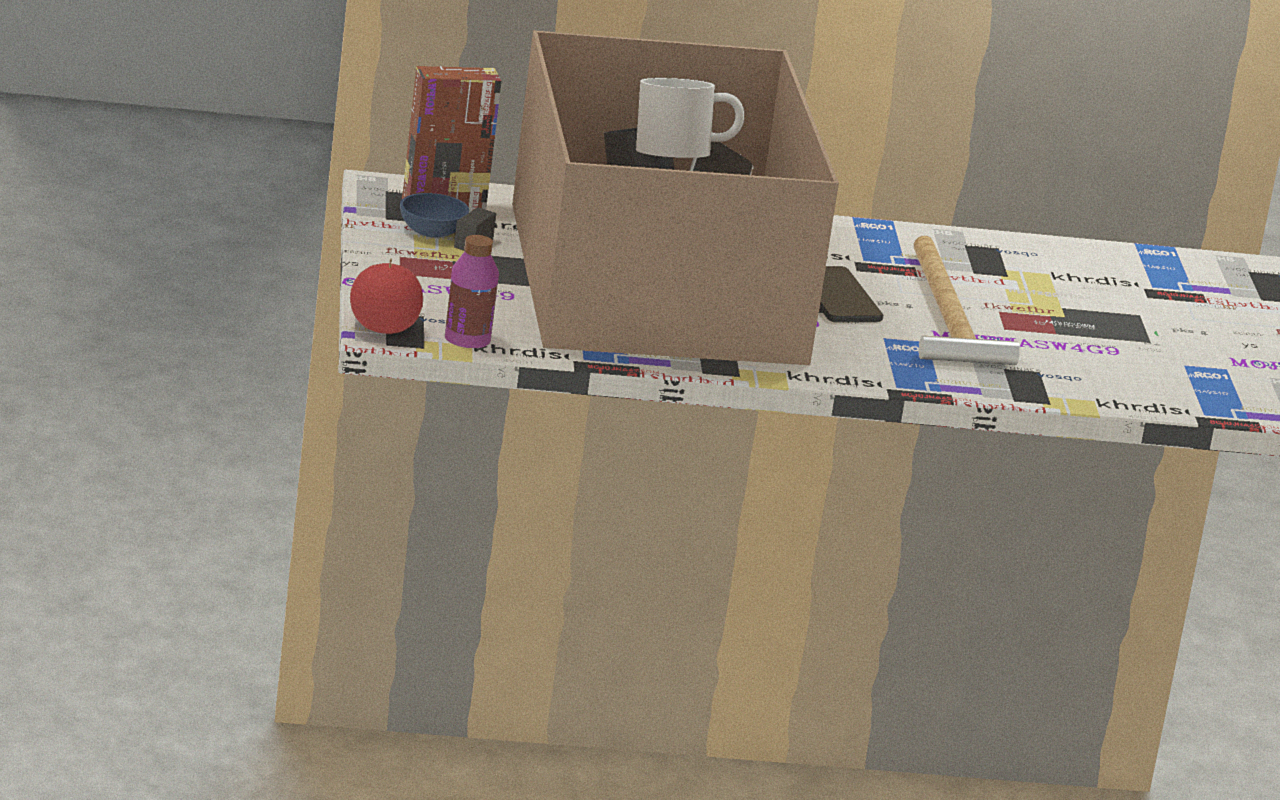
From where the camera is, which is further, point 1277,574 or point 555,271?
point 1277,574

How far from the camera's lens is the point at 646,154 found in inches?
190.35

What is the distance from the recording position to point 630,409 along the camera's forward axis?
17.780 ft

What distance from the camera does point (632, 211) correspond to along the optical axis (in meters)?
4.566

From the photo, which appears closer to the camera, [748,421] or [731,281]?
[731,281]

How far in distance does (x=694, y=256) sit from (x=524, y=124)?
406 mm

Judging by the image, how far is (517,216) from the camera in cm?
492.4

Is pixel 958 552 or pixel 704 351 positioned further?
pixel 958 552

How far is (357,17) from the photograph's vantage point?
516.7 cm

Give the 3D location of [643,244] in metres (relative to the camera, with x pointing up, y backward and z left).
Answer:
(0.169, -4.585, -0.004)

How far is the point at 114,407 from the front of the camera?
20.934 ft

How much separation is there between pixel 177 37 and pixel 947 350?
9.877 ft

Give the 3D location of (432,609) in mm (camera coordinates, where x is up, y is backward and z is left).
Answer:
(-275, -5530, 273)

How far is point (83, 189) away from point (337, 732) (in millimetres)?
1808

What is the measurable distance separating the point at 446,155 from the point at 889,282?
53.7cm

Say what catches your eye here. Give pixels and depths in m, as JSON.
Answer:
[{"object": "hammer", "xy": [956, 319], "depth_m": 4.777}, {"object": "phone", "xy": [846, 298], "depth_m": 4.833}]

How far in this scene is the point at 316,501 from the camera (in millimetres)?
5451

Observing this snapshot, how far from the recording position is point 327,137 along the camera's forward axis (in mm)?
7462
